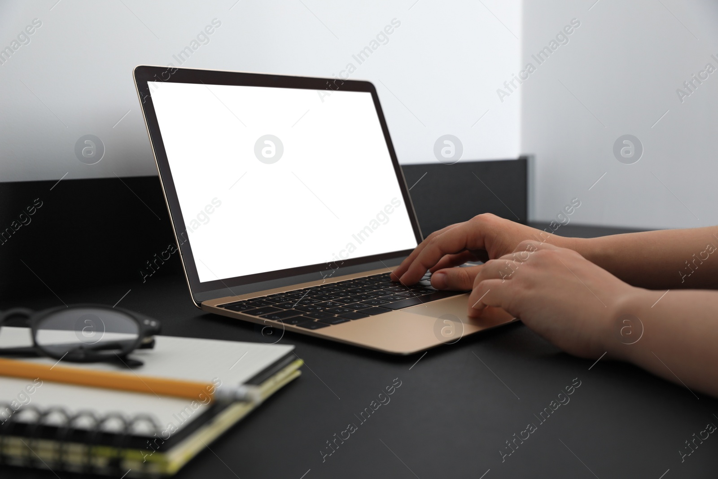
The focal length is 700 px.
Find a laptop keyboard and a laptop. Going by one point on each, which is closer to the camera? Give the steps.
Laptop keyboard: pixel (338, 301), depth ≈ 55.6 cm
Laptop: pixel (295, 206), depth ≈ 65.8 cm
Depths: 55.6 < 65.8
Answer: laptop keyboard
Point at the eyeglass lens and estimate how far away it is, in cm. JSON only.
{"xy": [87, 331], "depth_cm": 41.4}
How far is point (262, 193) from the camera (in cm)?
63.6
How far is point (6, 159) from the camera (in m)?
0.63
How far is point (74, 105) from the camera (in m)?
0.66
